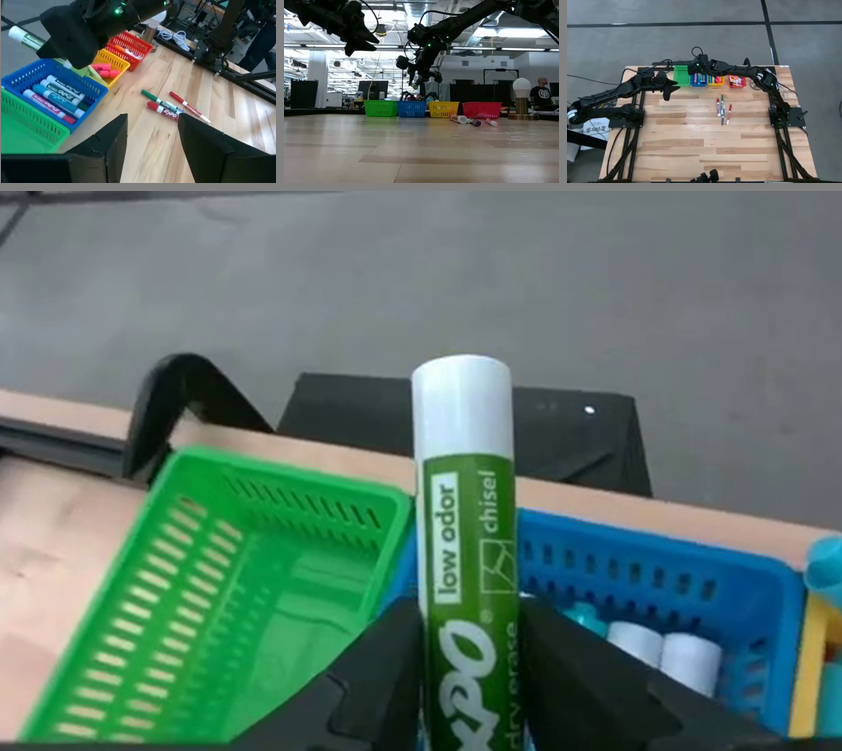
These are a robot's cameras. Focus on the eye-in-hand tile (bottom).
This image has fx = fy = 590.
Depth of the green marker @ <462, 532> from the viewer?
Options: 161 mm | 93 mm
93 mm
Relative to the gripper, how far over to the left or right is the green bin @ <223, 613>?
Options: right: 97 mm | left: 97 mm
left: 97 mm
How far should you strafe to line up with the labelled barrel @ <467, 667>, in millimetres?
Left: 2 mm.
